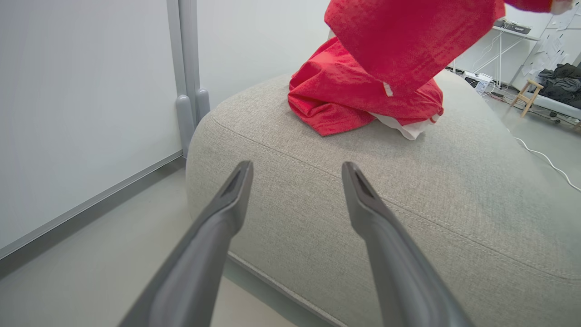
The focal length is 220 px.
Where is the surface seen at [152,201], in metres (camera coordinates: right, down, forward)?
(-0.354, 0.119, 0.556)

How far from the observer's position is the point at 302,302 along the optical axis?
0.334 meters

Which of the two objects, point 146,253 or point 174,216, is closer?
point 146,253

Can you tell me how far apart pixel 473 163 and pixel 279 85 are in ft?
1.012

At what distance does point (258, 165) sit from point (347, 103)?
13.6 centimetres

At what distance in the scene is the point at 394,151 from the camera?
0.272 meters

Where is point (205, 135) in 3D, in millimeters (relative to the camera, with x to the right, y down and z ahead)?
(-122, -29, 316)

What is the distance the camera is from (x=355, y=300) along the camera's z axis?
10.69 inches

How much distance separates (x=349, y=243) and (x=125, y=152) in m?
0.505

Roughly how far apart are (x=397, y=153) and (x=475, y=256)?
0.423 feet

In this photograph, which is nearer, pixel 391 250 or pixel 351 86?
pixel 391 250

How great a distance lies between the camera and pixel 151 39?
0.438 meters

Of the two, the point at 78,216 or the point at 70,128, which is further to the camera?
the point at 78,216

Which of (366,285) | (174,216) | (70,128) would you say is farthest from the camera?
(174,216)

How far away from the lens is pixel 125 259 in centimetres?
43.3

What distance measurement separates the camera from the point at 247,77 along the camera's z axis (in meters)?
0.773

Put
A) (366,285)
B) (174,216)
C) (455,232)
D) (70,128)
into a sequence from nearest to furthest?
1. (455,232)
2. (366,285)
3. (70,128)
4. (174,216)

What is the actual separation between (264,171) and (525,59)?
361.8 cm

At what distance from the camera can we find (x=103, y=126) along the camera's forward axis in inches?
16.52

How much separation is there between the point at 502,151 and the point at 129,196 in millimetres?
776

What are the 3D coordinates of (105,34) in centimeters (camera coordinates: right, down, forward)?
(-32.0, -20.7, 36.3)

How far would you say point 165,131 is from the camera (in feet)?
1.830

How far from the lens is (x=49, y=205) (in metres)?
0.379
